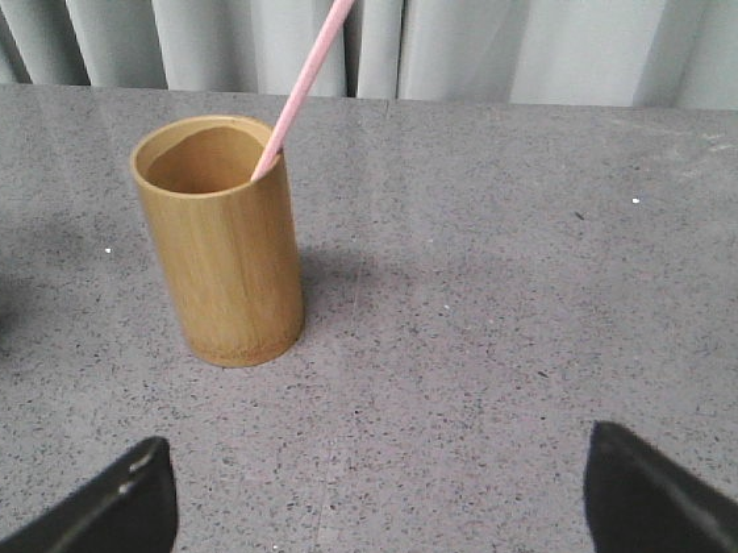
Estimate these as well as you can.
Q: Edge to edge, how wide is the bamboo cylinder located at x=220, y=227?
A: roughly 7.3 centimetres
